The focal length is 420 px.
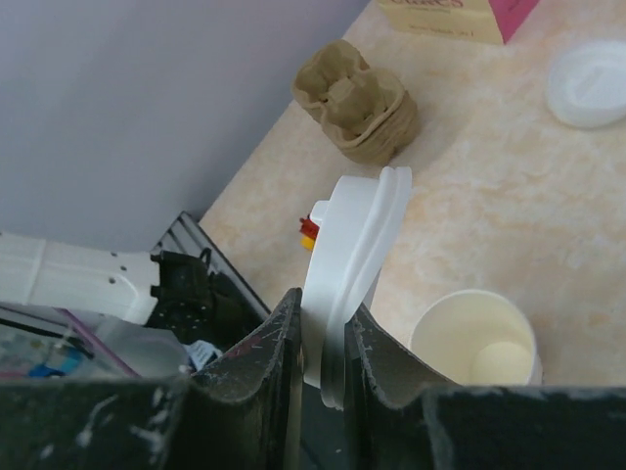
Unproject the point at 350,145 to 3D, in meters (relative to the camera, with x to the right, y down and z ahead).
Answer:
(0.045, -0.105, 0.497)

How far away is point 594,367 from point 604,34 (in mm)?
363

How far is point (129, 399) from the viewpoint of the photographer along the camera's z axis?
0.03 meters

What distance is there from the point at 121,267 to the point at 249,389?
0.43 m

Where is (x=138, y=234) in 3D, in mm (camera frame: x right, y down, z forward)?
(-314, -1, 778)

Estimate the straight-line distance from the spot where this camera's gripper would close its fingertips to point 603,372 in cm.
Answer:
29.8

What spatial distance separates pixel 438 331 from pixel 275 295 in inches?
11.34

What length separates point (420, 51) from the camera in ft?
2.02

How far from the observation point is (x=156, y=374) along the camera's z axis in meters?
0.65

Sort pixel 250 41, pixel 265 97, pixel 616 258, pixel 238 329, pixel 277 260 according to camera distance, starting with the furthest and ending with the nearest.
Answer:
pixel 265 97, pixel 250 41, pixel 277 260, pixel 238 329, pixel 616 258

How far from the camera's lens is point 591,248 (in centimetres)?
36.4

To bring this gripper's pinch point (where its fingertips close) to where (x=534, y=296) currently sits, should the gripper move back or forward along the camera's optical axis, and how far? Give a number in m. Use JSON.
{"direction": "forward", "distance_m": 0.227}

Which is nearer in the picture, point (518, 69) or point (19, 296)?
point (19, 296)

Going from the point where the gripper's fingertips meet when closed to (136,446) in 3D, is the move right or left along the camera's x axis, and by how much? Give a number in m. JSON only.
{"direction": "left", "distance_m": 0.017}

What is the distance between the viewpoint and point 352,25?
0.76m

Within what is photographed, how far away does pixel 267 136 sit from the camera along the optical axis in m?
0.76

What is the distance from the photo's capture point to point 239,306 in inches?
22.39

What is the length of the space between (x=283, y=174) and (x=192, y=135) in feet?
0.63

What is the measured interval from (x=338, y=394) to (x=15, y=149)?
0.68 meters

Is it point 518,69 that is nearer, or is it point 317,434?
point 317,434

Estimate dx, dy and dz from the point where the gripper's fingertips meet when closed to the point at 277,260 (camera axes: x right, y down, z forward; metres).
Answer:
(-0.054, 0.015, 0.452)

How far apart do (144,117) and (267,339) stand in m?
0.69

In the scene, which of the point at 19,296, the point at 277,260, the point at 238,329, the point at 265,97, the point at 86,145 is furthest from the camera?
the point at 265,97

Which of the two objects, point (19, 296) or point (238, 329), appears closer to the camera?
point (19, 296)

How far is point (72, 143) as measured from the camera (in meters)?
0.66

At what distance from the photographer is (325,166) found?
2.067 ft

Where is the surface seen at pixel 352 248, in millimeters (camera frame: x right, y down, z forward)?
(12, 4, 125)
